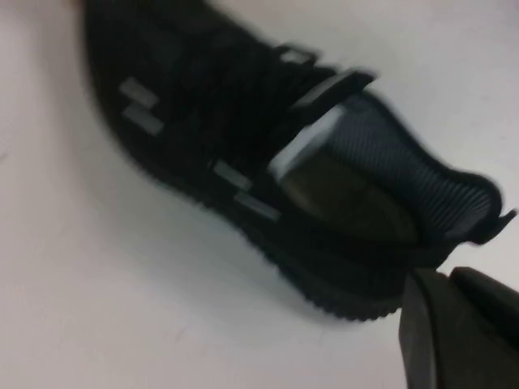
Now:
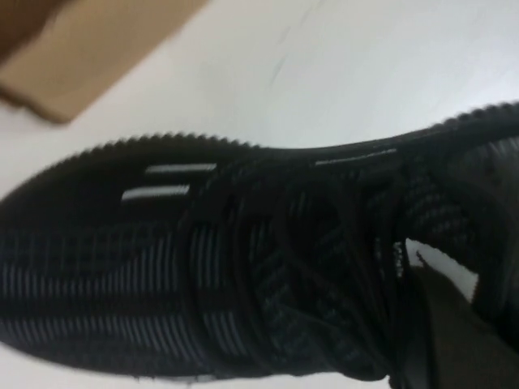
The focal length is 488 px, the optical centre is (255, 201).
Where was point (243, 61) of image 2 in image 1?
out of view
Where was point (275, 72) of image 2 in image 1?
out of view
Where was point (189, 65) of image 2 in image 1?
out of view
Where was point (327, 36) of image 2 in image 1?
out of view
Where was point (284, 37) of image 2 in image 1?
out of view
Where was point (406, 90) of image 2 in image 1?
out of view
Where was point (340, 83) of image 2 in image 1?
out of view
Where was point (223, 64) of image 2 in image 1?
out of view
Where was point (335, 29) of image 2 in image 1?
out of view
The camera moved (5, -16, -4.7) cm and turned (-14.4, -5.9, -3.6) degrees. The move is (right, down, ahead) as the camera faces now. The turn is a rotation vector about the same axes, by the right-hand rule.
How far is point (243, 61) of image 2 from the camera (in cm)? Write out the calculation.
In image 1: out of view, so can't triangulate
Depth by eye: about 35.8 cm
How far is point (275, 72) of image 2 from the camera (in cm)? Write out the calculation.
In image 1: out of view, so can't triangulate
Depth by eye: about 35.9 cm
